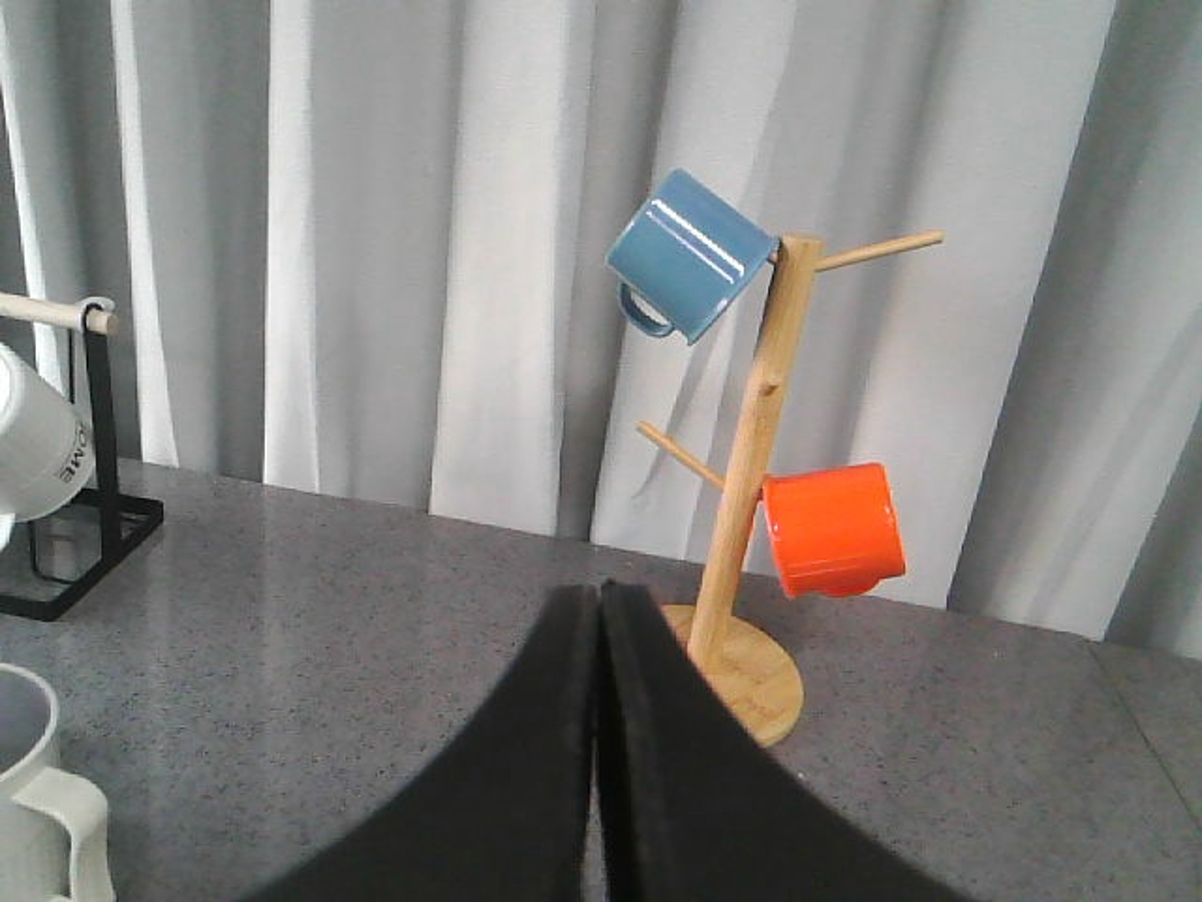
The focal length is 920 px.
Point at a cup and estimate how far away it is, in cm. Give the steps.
Pixel: (690, 252)
Edge pixels: (629, 222), (730, 300)
Size in the image = sqrt((730 - 629)^2 + (300 - 222)^2) = 128 px
Physical size: about 6.6 cm
Distance = focal length * physical size / size in the image = 920 * 6.6 / 128 = 47.4 cm
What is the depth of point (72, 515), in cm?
65.7
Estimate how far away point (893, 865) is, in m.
0.06
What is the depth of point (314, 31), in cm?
59.4
